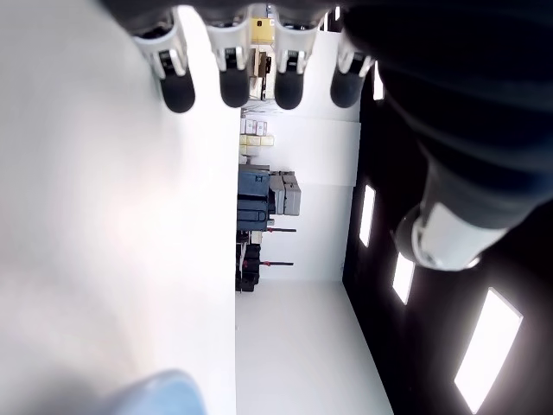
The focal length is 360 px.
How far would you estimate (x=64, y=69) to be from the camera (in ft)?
0.24

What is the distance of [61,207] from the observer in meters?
0.08

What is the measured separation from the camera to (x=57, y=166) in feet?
0.26

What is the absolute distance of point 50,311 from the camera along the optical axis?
7.7 cm

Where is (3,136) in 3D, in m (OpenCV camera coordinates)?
(-0.057, -0.016, 0.055)

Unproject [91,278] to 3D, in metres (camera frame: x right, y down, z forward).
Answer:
(-0.058, 0.020, 0.100)

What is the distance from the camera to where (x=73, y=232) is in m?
0.09

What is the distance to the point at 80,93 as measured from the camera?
8.3 cm

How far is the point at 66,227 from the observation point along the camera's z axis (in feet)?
0.28

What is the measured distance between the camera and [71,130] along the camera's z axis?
8.2 centimetres

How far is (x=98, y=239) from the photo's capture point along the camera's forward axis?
0.10 metres
